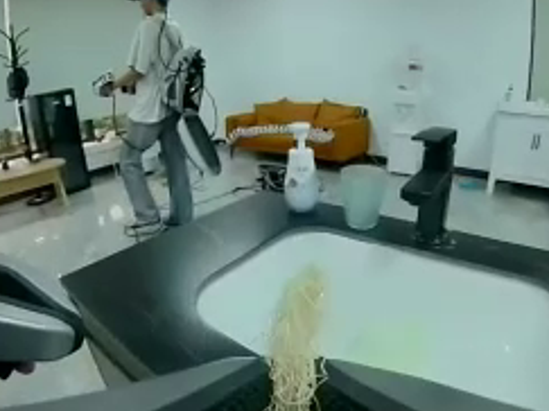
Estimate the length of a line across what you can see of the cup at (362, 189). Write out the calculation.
Actual size: about 11.4 cm
Edges: (362, 165), (362, 231)
Apparent size = 231 - 165 = 66 px
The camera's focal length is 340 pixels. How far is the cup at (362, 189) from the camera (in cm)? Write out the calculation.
Distance from the camera = focal length * actual size / apparent size = 340 * 11.4 / 66 = 58.7 cm
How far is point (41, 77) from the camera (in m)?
3.216
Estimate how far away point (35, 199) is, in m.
2.989
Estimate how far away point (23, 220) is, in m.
2.584
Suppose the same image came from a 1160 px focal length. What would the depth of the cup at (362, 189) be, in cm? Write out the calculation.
Distance from the camera = focal length * actual size / apparent size = 1160 * 11.4 / 66 = 200.4 cm
